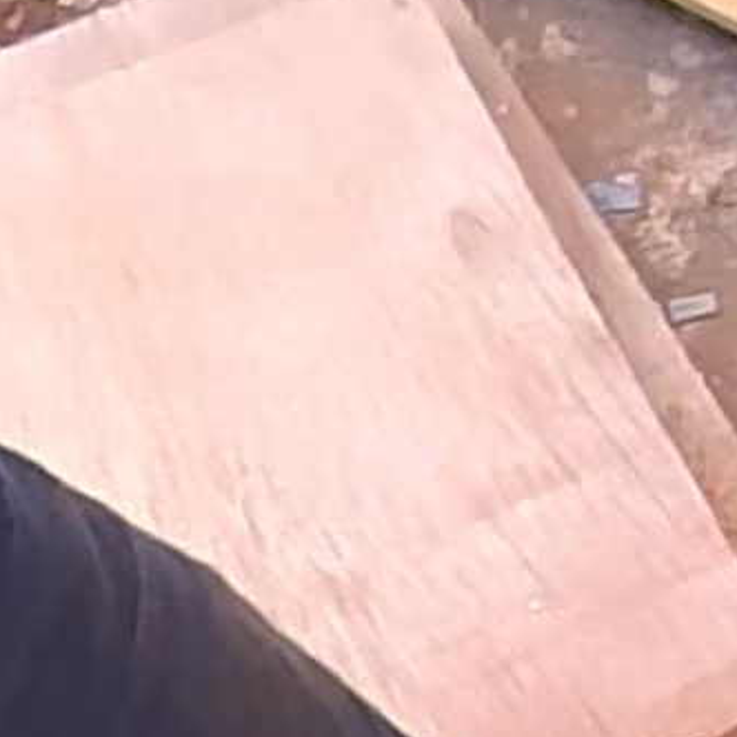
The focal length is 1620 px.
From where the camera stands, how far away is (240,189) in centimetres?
57.8

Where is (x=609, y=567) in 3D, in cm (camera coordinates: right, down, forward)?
(7.5, 6.1, 50.5)

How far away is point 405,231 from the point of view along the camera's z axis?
1.842 ft

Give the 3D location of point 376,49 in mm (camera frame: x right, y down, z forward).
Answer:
(3, -119, 597)

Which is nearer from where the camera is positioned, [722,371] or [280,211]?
[280,211]

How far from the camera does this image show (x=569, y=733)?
488 mm

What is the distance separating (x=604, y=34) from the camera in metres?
0.732

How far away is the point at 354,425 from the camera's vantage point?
536mm

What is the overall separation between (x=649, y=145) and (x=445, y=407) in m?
0.227

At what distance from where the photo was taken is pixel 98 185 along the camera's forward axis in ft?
1.929

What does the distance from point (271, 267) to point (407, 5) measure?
125 millimetres

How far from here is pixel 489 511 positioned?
0.516 metres

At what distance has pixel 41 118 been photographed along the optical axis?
2.019ft

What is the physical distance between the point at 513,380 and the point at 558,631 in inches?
3.32

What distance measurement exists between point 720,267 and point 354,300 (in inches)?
7.60

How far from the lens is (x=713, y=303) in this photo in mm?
660

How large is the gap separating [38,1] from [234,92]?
0.224 metres

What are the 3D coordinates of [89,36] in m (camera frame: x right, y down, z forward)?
(-0.116, -0.139, 0.676)

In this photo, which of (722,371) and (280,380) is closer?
(280,380)

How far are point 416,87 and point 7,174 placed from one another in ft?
0.500

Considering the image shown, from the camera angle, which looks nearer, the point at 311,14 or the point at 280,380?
the point at 280,380
